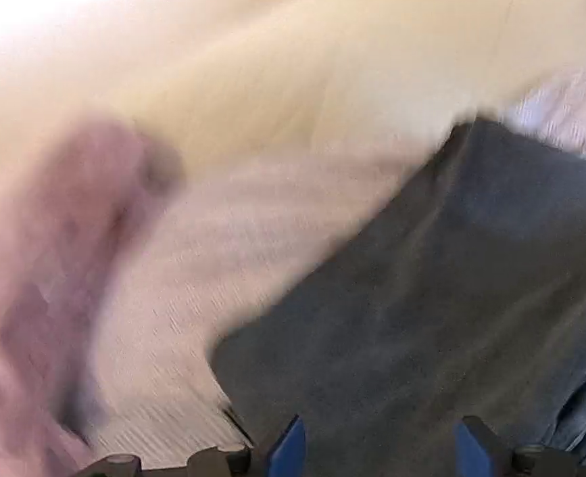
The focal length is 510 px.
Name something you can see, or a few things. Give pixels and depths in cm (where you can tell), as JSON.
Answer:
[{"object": "cream cushion", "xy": [390, 28], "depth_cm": 52.7}, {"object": "folded jeans", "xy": [492, 305]}]

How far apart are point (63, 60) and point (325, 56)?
50.4cm

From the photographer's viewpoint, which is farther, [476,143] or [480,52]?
[480,52]

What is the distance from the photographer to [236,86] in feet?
1.967

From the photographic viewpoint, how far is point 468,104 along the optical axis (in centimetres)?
50.8

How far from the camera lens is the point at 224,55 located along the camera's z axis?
0.614 metres

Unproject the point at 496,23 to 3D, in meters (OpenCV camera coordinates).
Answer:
(0.214, -0.249, 0.487)

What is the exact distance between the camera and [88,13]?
2.330 feet

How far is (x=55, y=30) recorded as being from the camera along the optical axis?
737mm

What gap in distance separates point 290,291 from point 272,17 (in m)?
0.434

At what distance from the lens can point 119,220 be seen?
582 millimetres

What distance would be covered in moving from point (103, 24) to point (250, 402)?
706 mm

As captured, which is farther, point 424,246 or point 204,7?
point 204,7

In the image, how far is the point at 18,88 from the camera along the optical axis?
0.821 meters

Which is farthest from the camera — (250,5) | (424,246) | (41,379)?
(250,5)

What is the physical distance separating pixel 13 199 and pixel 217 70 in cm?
29.6

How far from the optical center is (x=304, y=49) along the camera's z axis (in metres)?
0.566

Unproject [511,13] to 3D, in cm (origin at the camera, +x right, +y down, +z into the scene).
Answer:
(23.0, -26.1, 47.9)
